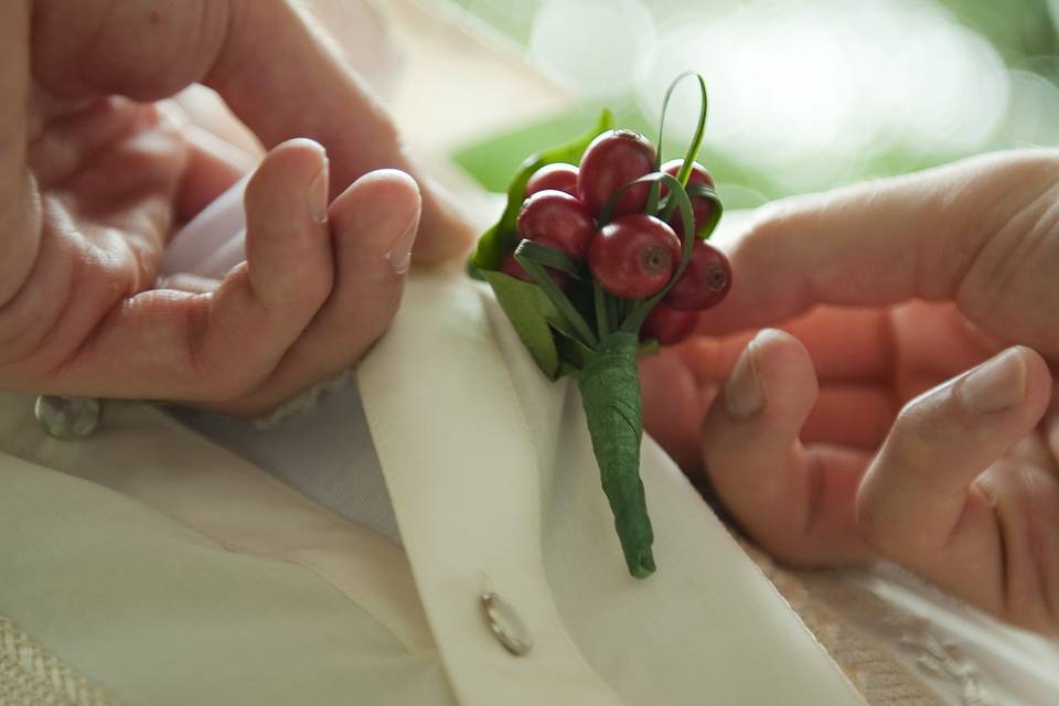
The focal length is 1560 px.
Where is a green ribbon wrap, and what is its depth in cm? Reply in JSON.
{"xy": [619, 442], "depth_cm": 25.9}
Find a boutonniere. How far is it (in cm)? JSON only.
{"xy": [607, 280], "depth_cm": 26.2}
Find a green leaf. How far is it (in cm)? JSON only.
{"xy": [517, 194], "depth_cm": 28.1}
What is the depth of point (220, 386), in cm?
27.0
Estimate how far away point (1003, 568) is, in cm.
29.6
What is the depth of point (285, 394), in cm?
28.8
